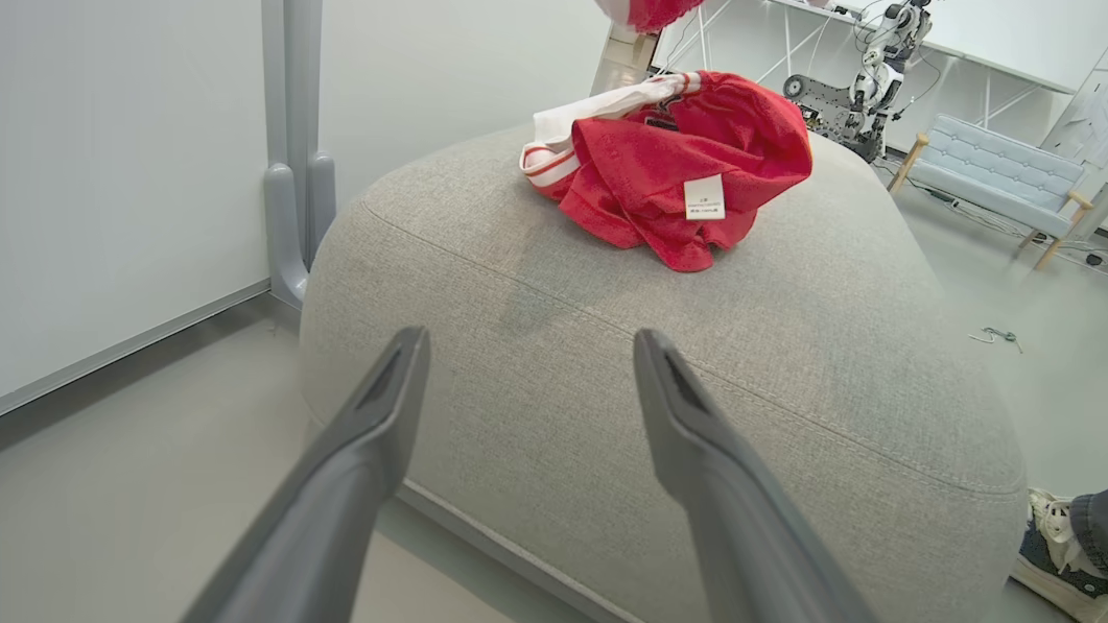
the big grey seat at (x=810, y=330) camera distance ... 34 centimetres
the red garment at (x=727, y=132) physical width ... 15 centimetres
lens-to-red garment at (x=727, y=132) distance ... 37 centimetres
